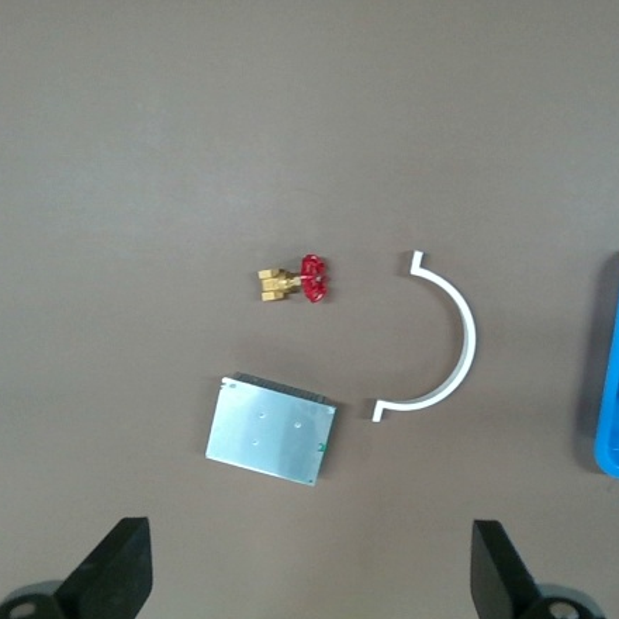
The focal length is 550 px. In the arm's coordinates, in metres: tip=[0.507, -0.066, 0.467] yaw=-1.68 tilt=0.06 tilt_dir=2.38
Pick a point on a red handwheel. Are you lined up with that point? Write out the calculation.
Red handwheel: at (314, 280)
Spot straight below the gripper: (350, 343)
Gap right in the picture ≈ -0.036 m
Gap up in the picture ≈ 0.073 m
Picture right, in the arm's axes = (cos(yaw), sin(yaw)) = (cos(-1.68), sin(-1.68)) = (-0.109, -0.994)
Picture up, in the arm's axes = (-sin(yaw), cos(yaw)) = (0.994, -0.109)
Move = gap right × picture right + gap up × picture up = -0.036 × (-0.109, -0.994) + 0.073 × (0.994, -0.109) = (0.076, 0.028) m
Target = tip + move = (0.507, -0.066) + (0.076, 0.028) = (0.583, -0.038) m
Distance to move = √(0.076² + 0.028²) = 0.081 m
Lined up (within 0.02 m)? 0.081 ≥ 0.02, so no
